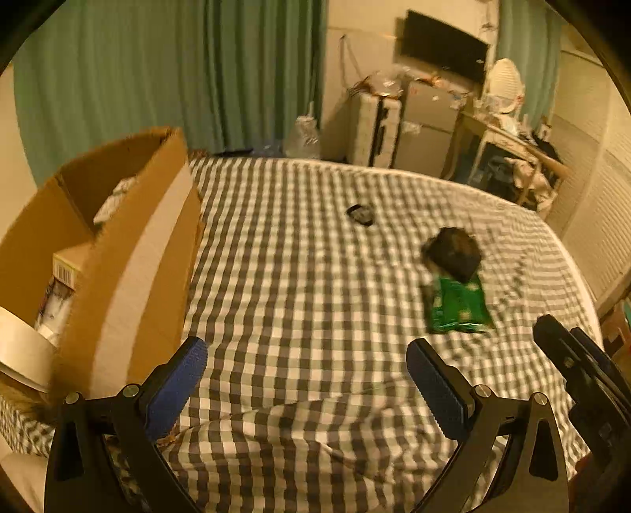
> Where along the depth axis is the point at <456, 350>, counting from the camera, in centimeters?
20.4 cm.
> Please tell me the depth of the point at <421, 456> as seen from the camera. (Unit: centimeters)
13.6 cm.
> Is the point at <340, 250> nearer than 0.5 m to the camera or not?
Yes.
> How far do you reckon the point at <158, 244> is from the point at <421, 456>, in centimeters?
26.7 cm.
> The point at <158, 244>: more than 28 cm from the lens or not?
No.
